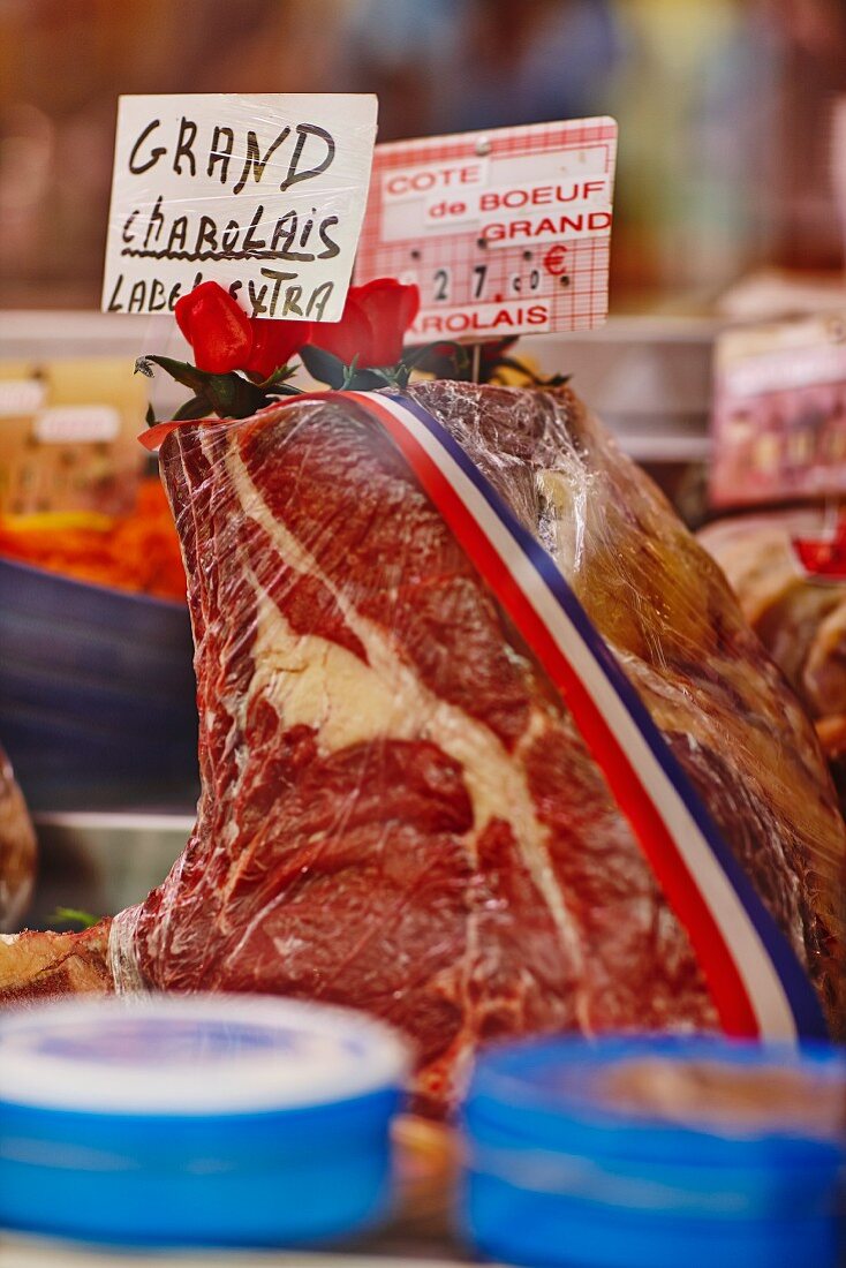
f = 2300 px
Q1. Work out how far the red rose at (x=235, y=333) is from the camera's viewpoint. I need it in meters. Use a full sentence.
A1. The camera is separated from the red rose at (x=235, y=333) by 0.853 m.

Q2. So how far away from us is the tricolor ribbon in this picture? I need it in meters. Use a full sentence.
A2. The image puts the tricolor ribbon at a depth of 0.746 m.

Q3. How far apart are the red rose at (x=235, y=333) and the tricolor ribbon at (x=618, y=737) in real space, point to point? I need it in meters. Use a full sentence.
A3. The vector from the red rose at (x=235, y=333) to the tricolor ribbon at (x=618, y=737) has a length of 0.223 m.

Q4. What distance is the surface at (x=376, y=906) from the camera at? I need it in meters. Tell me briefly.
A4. The camera depth at the surface at (x=376, y=906) is 0.761 m.

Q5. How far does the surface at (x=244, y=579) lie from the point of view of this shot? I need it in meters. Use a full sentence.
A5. The camera is separated from the surface at (x=244, y=579) by 0.814 m.

